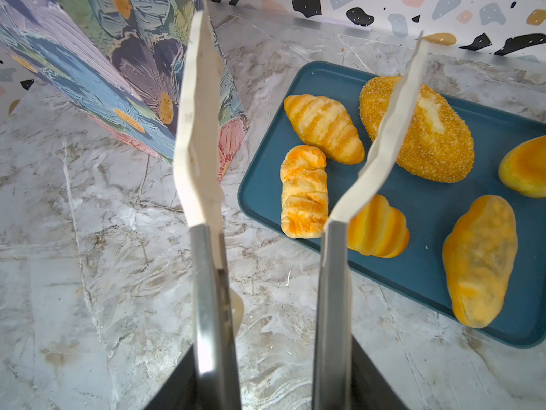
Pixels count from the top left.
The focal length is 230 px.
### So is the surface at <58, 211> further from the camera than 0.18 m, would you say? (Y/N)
Y

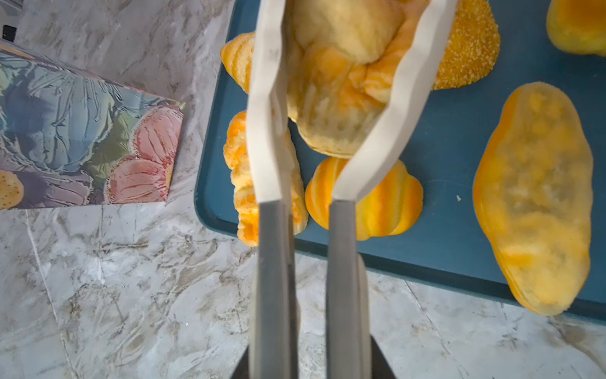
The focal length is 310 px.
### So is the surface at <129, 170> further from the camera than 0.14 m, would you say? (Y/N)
Y

